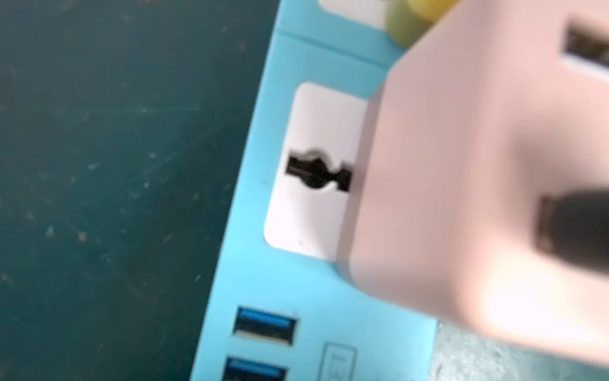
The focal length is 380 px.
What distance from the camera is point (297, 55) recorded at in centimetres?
8.1

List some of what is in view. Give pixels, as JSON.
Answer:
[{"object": "pink plug block", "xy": [521, 177]}]

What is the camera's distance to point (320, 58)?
8.2cm

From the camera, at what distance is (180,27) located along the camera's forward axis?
4.35 inches

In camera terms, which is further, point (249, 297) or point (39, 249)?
point (39, 249)

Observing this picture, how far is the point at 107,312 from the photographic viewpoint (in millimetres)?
96

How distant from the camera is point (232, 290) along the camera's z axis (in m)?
0.07

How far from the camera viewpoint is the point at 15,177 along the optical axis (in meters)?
0.10

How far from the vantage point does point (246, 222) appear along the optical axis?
7.6cm

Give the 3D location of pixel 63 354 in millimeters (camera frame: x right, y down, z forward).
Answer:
(-62, 40, 94)

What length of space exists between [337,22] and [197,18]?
0.162 feet

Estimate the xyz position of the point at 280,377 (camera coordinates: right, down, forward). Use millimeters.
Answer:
(-5, 36, 75)

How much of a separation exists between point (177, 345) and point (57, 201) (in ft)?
0.16

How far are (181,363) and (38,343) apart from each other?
0.04 meters

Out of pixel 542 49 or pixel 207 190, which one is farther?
pixel 207 190

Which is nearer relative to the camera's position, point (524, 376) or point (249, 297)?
point (249, 297)

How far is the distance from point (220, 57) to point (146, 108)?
0.03m

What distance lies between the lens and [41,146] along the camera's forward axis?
0.10 metres
